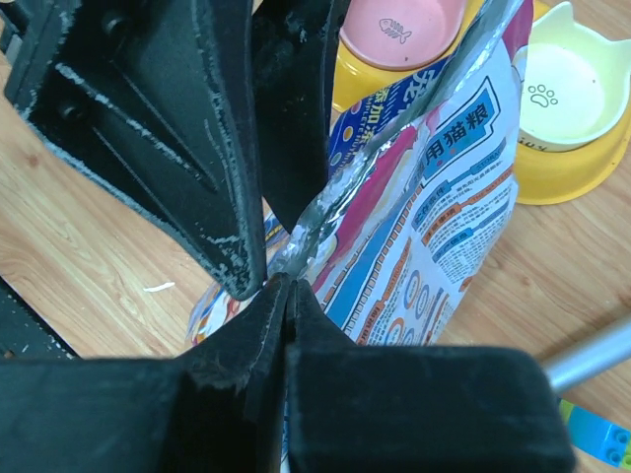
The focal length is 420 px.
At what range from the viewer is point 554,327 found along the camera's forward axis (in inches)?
16.97

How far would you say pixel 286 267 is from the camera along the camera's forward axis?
0.147 meters

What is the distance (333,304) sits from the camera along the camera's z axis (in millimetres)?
183

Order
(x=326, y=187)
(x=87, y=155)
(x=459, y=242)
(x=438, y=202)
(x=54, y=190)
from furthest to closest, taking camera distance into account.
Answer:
(x=54, y=190)
(x=459, y=242)
(x=438, y=202)
(x=326, y=187)
(x=87, y=155)

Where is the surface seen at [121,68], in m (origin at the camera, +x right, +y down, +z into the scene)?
(-0.052, -0.046, 0.113)

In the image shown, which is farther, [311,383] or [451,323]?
[451,323]

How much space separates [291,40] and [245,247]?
75 millimetres

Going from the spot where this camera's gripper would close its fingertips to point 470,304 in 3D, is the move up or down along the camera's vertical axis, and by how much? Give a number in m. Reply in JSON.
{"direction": "down", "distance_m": 0.052}

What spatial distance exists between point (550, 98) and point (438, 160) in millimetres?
304

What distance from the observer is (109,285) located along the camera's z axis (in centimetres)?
44.9

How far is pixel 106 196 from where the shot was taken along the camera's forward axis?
460 millimetres

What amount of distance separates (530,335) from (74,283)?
481 millimetres

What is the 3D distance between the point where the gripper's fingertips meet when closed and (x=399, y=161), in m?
0.065

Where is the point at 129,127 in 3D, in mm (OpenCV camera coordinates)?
(-53, -31, 119)

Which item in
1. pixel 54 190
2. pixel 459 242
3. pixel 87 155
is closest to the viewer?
pixel 87 155

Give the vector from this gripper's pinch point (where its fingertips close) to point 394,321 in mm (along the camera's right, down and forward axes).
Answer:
(55, 32, 97)

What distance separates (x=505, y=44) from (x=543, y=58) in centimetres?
30.7

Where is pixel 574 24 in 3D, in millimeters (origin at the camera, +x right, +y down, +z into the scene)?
(249, -204, 407)

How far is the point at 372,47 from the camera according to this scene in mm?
438

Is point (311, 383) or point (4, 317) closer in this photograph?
point (311, 383)

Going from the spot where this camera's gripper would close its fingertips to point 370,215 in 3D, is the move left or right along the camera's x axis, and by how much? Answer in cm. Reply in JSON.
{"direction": "right", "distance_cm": 3.1}

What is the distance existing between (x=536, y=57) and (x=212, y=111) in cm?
43.7

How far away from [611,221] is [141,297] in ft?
1.638

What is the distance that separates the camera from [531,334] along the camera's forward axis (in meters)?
0.431

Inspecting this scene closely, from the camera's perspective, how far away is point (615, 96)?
0.408 metres

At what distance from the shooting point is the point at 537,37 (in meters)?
0.420

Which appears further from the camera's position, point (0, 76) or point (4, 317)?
point (0, 76)
